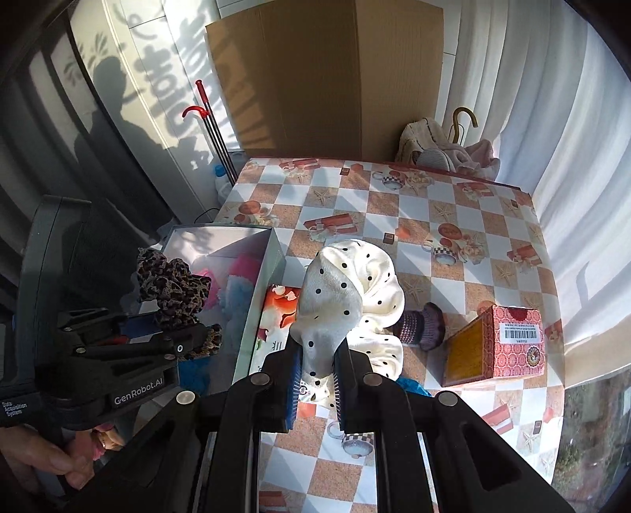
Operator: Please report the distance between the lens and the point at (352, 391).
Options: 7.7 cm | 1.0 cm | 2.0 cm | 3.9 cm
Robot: 7.7 cm
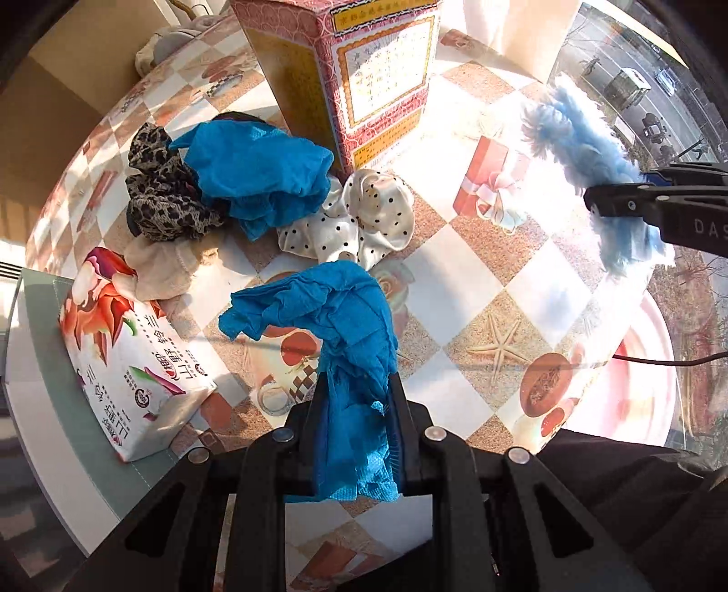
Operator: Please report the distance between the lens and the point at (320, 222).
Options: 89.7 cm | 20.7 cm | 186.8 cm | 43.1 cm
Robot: 20.7 cm
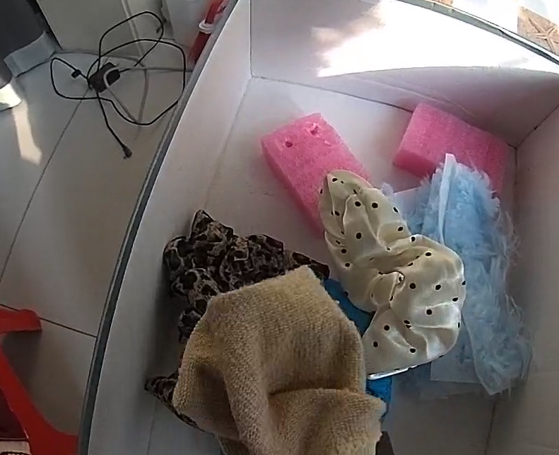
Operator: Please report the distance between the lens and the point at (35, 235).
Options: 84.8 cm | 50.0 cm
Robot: 84.8 cm
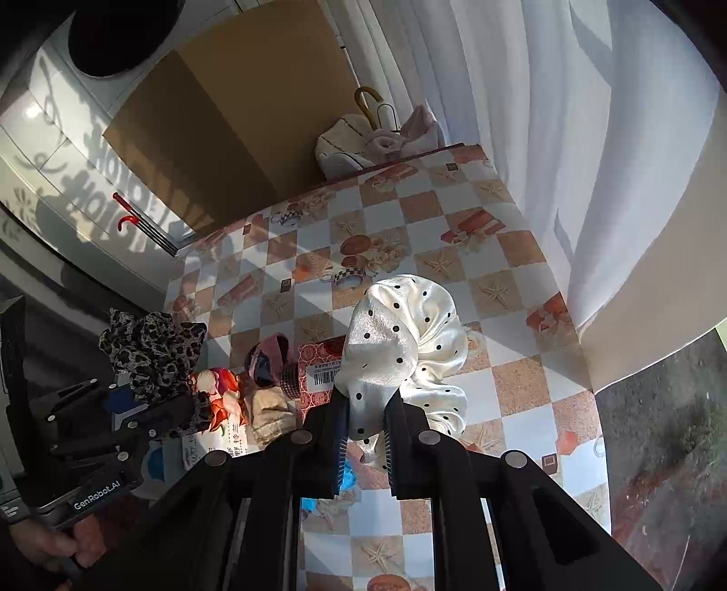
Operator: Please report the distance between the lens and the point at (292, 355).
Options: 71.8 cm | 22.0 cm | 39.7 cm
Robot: 39.7 cm
